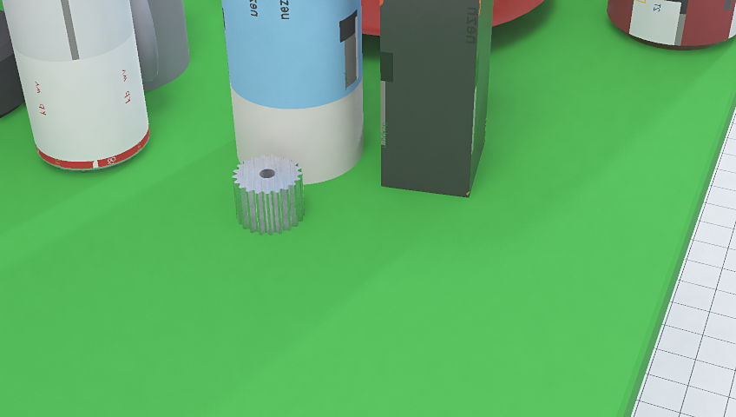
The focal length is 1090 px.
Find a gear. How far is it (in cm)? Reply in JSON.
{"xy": [268, 195], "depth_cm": 45.2}
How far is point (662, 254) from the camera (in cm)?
45.1
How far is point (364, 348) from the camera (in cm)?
40.8
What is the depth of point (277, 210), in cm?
45.8
